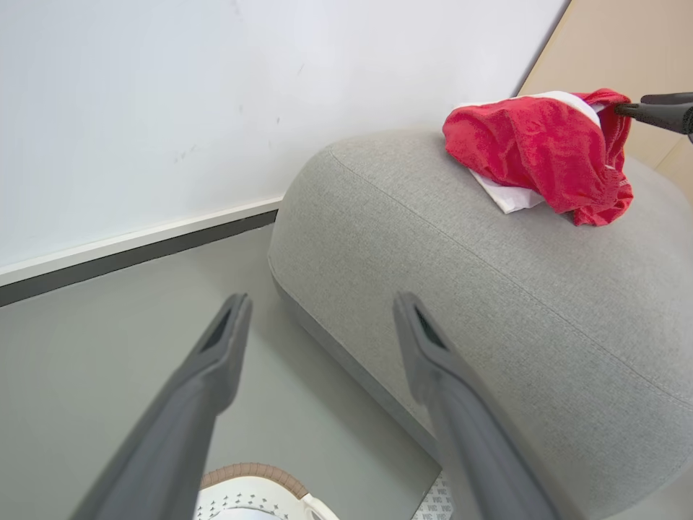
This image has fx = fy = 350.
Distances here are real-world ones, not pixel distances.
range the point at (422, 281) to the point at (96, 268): 53.5 centimeters
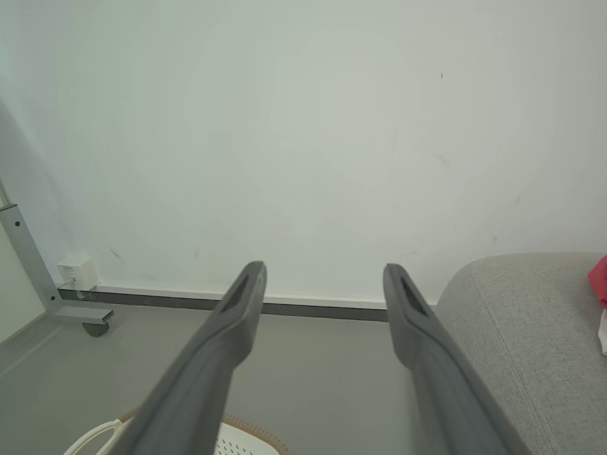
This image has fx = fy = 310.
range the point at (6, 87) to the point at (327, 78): 81.4 centimeters
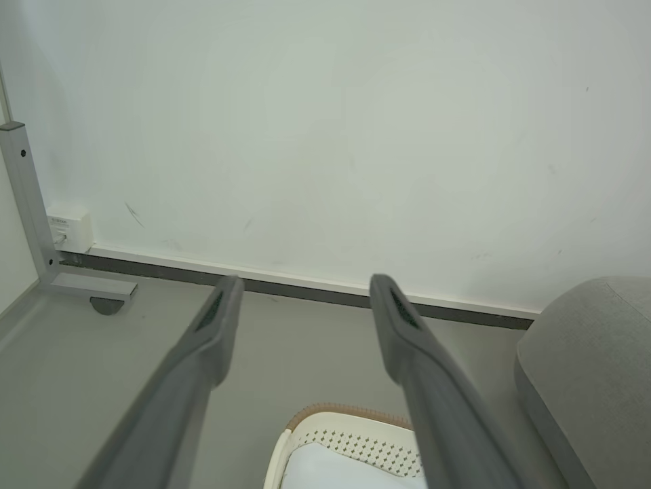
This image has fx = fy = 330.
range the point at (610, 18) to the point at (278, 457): 87.7 centimeters
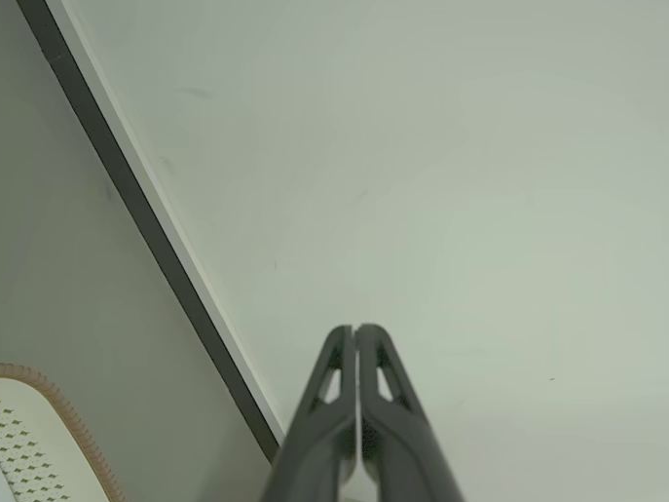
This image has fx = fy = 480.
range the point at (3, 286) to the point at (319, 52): 48.0 centimeters
